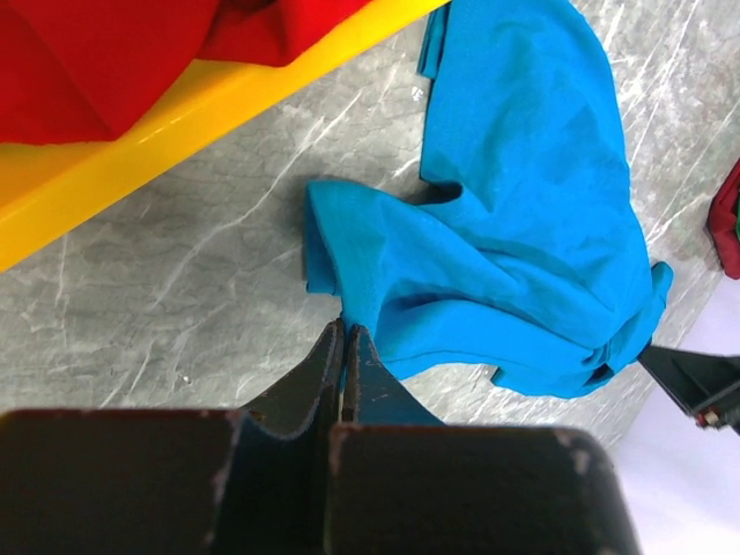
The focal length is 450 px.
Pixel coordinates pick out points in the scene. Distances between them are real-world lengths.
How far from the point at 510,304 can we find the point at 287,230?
0.608 ft

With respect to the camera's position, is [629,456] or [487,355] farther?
[629,456]

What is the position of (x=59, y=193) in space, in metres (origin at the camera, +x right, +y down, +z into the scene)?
(-0.070, -0.020, 0.102)

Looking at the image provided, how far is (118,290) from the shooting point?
18.1 cm

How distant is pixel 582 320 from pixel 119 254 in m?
0.323

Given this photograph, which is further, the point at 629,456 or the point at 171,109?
the point at 629,456

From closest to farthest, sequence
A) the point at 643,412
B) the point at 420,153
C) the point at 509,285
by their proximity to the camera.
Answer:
the point at 420,153, the point at 509,285, the point at 643,412

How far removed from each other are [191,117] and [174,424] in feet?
0.319

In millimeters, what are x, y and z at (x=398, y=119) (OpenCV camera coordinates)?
(15, -80, 224)

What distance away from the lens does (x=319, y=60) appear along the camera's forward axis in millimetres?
121

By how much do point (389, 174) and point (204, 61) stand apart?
0.132m

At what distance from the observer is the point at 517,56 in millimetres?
238

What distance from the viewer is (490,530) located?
28 millimetres

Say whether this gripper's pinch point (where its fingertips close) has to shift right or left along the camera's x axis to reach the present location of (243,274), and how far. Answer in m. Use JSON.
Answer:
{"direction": "left", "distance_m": 0.052}

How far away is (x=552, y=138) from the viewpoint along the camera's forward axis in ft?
0.920

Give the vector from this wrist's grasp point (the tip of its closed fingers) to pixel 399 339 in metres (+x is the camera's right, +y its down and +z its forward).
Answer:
(0.024, 0.016, 0.112)

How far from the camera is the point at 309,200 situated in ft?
0.680

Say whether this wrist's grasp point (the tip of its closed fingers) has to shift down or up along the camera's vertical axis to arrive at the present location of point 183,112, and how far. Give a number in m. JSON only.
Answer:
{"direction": "up", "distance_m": 0.059}

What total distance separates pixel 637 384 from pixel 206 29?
80.9 cm

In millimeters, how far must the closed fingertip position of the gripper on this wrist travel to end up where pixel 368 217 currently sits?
77

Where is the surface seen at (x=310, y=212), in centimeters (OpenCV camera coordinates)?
(-2.7, -3.2, 21.3)

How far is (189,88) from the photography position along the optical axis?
11.1 centimetres

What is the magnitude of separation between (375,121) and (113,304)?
0.463 ft

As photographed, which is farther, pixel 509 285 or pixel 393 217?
pixel 509 285

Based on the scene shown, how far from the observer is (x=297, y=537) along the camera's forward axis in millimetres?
62

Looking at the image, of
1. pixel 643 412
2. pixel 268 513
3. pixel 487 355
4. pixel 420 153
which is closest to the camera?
pixel 268 513

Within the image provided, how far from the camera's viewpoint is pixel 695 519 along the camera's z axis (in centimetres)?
76.5
